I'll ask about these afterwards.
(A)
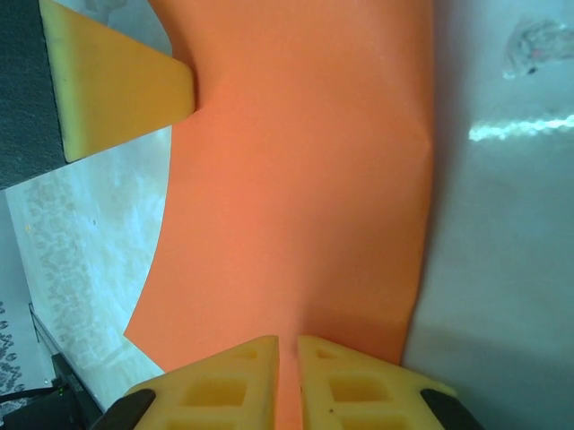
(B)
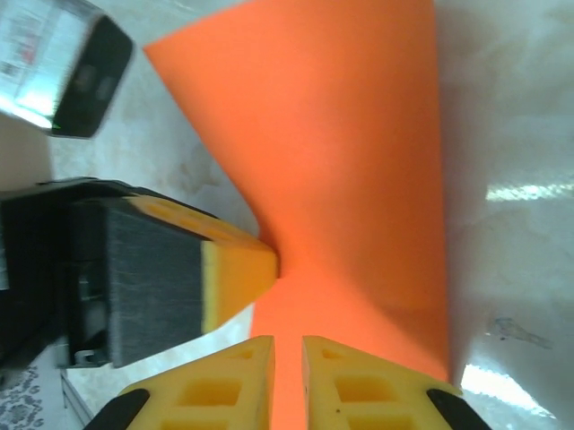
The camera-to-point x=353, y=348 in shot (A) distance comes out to 8.1 centimeters.
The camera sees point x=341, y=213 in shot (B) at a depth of 12.4 centimeters.
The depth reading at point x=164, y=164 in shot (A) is 13.2 centimeters.
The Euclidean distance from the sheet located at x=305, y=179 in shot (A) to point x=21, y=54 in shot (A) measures 6.2 centimeters.
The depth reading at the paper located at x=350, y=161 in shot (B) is 11.9 centimeters.
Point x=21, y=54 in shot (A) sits 6.8 centimeters from the camera.
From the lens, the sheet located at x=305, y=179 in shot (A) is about 8.0 centimeters away.
